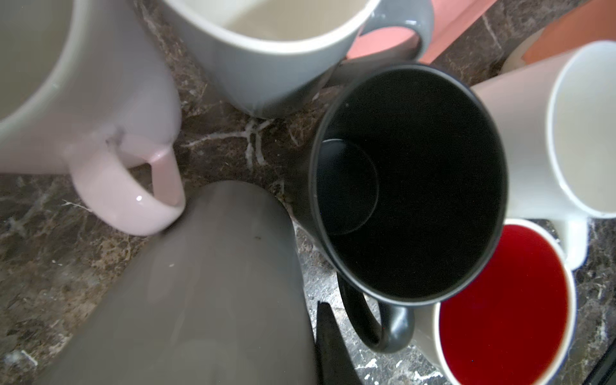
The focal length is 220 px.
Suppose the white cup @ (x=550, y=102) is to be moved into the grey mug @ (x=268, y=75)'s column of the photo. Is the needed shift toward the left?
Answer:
Yes
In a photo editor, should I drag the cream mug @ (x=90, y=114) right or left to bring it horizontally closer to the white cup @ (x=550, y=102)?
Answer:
Right
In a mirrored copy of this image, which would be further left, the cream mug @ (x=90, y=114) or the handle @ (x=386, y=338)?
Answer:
The handle
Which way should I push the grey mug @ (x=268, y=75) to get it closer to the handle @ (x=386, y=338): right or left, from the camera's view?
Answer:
Right
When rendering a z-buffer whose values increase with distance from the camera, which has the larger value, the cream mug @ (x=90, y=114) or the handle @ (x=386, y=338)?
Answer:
The handle
